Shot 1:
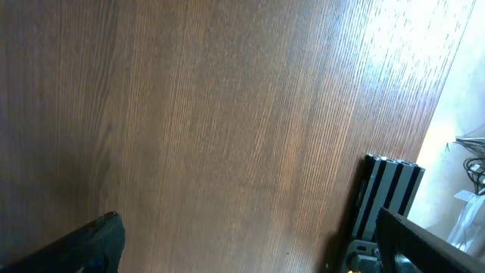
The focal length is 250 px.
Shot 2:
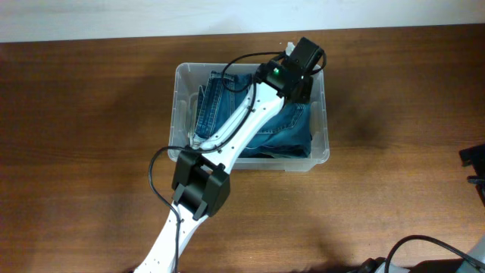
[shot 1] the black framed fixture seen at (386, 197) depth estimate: 0.296 meters.
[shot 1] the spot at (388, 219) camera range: 0.084 meters.
